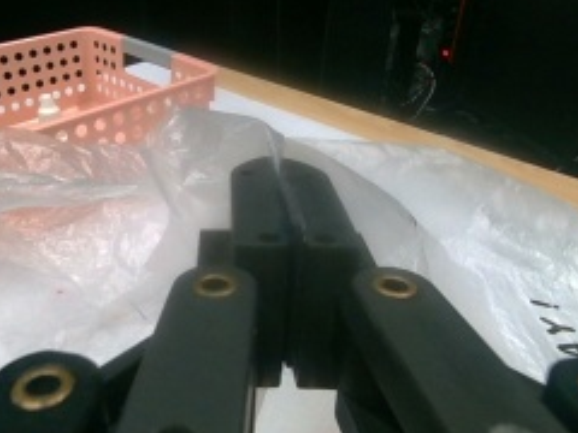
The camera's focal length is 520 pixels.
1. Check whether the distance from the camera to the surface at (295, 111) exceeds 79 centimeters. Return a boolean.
false
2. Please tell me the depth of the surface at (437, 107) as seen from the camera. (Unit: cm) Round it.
Close to 204 centimeters.
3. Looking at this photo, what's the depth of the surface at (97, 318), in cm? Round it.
29 centimeters from the camera.
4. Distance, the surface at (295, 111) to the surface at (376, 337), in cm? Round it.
Around 53 centimeters.
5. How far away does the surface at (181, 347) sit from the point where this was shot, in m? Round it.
Its depth is about 0.06 meters.
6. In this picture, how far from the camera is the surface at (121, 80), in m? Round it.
0.51 meters.
